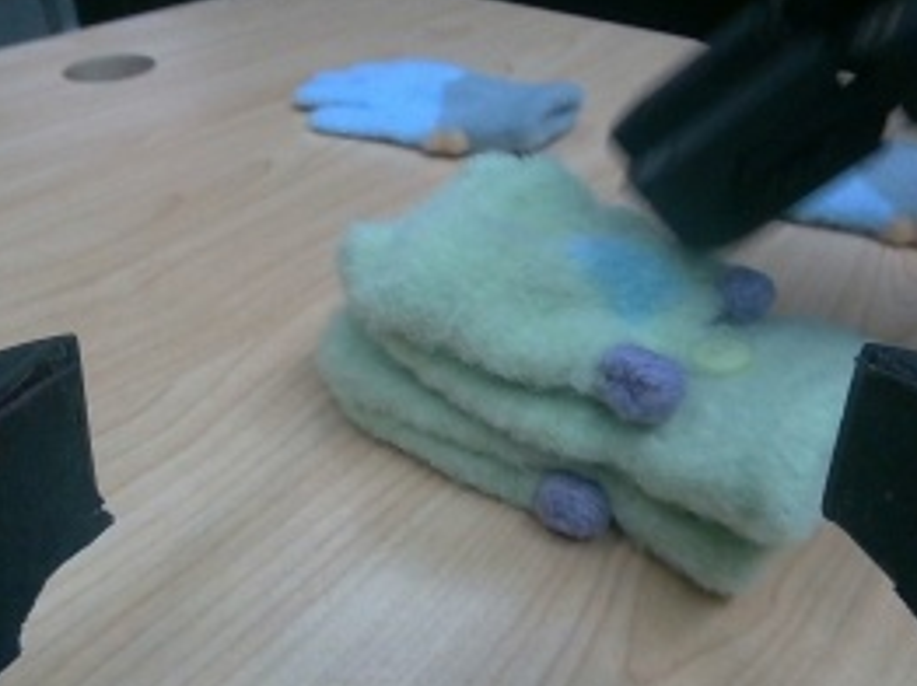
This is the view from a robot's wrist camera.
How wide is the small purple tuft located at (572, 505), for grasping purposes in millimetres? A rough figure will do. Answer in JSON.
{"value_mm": 15}
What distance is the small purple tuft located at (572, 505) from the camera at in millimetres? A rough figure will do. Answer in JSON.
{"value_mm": 154}
